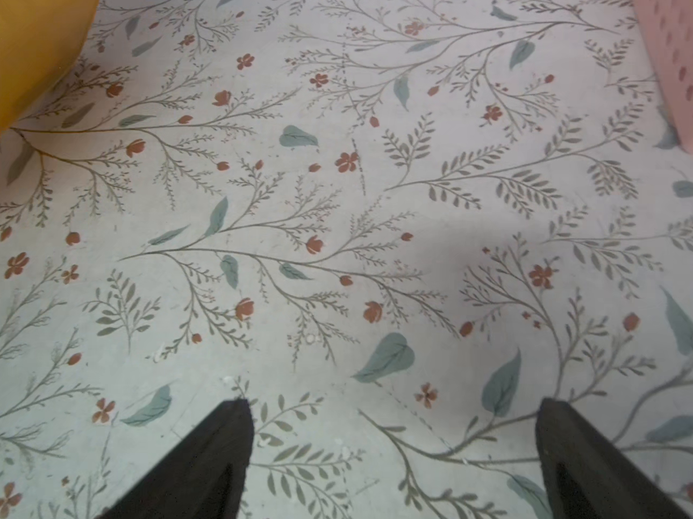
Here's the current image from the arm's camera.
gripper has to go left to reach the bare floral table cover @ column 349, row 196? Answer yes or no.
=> Yes
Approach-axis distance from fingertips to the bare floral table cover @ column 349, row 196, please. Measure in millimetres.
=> 160 millimetres along the approach axis.
